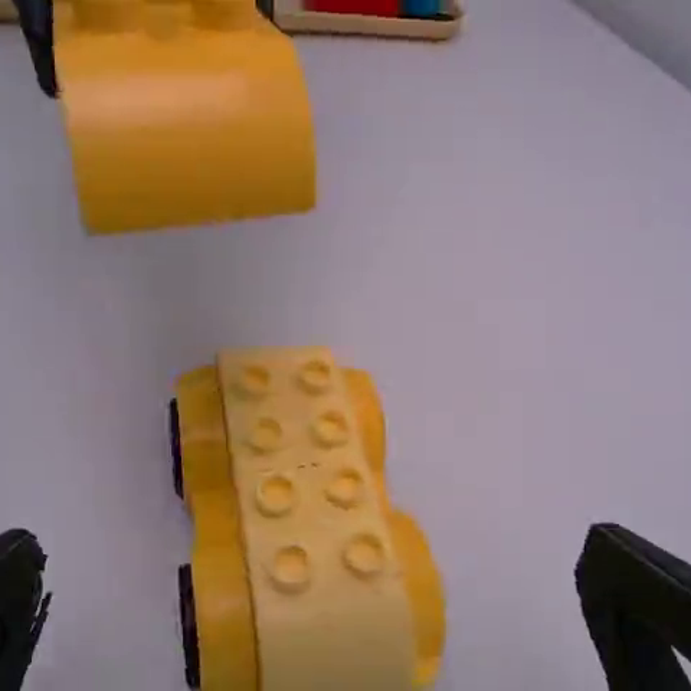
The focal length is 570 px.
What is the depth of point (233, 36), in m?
0.084
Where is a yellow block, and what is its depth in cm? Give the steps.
Position in the image: (184, 97)
Edges: (65, 118), (306, 92)
Size in the image = √((306 − 65)² + (118 − 92)²) = 242 px
Real size ≈ 3.2 cm
Depth = focal length × real size / size in the image = 570 × 3.2 / 242 = 7.5 cm
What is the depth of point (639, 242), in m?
0.285
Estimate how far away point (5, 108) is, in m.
0.281
